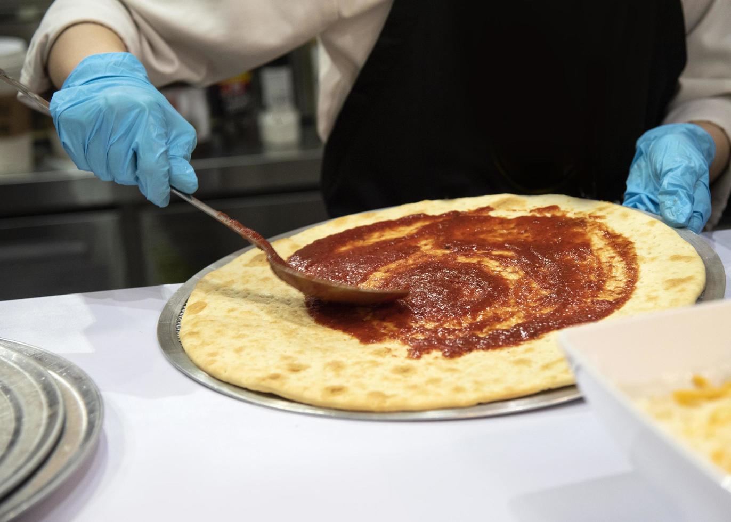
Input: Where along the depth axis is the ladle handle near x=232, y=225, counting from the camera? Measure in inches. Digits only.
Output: 33.9
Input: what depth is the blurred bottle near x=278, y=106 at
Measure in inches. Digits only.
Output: 69.2
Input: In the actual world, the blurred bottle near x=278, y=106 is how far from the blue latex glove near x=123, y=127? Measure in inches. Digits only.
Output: 35.4
